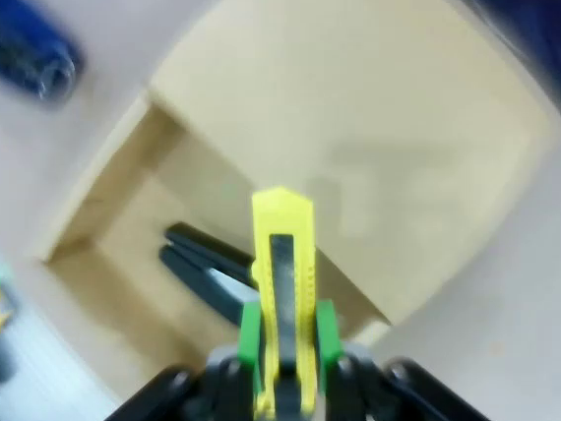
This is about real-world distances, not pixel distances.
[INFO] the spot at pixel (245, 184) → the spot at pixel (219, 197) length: 27 millimetres
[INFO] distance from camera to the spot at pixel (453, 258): 229 millimetres
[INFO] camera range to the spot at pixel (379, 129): 227 millimetres
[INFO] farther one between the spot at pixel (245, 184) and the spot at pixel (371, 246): The spot at pixel (245, 184)
